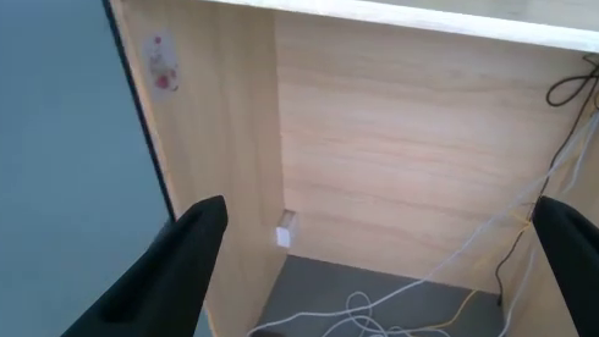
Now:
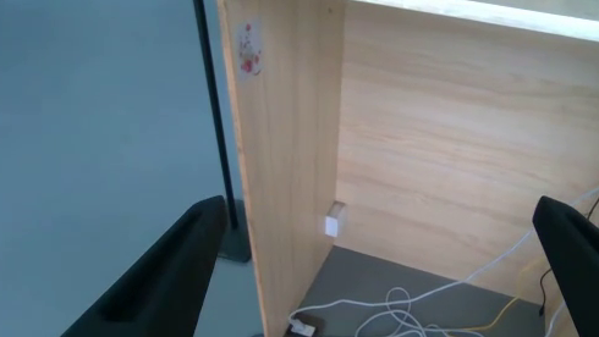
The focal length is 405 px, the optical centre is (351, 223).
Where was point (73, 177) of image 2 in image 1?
out of view
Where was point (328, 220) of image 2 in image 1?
[278, 230]
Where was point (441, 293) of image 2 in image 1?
[402, 294]
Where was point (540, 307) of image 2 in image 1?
[498, 296]
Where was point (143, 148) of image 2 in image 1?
[74, 168]
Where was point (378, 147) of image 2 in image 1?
[323, 152]
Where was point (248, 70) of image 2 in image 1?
[164, 86]
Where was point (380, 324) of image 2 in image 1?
[342, 332]
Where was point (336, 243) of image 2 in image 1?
[291, 252]
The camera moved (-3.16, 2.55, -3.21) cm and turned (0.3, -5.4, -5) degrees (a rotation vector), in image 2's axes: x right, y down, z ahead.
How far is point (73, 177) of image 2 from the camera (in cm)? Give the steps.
In image 1: out of view, so can't triangulate
Estimated depth: about 165.5 cm
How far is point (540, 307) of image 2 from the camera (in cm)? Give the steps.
In image 1: (498, 296)
Lens distortion: small
With the camera's turn undone = (498, 296) rotated by (-0.3, 5.4, 5) degrees = (536, 316)
Shift in y = 316 - 307 = 9 px, too small to triangulate
Estimated depth: about 130.0 cm
